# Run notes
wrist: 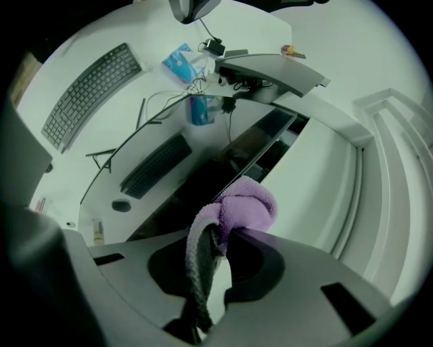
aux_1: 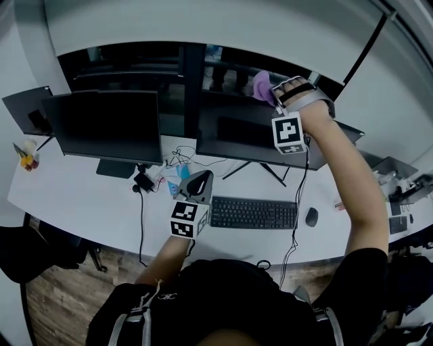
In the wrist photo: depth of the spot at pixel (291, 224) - 429 millimeters
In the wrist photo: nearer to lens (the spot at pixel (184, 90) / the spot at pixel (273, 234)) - the spot at pixel (184, 90)
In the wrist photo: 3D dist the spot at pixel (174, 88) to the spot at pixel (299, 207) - 829 millimeters
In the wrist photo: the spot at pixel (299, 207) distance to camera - 454 millimeters
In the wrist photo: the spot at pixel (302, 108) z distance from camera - 785 millimeters
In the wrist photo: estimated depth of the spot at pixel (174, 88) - 343 millimeters
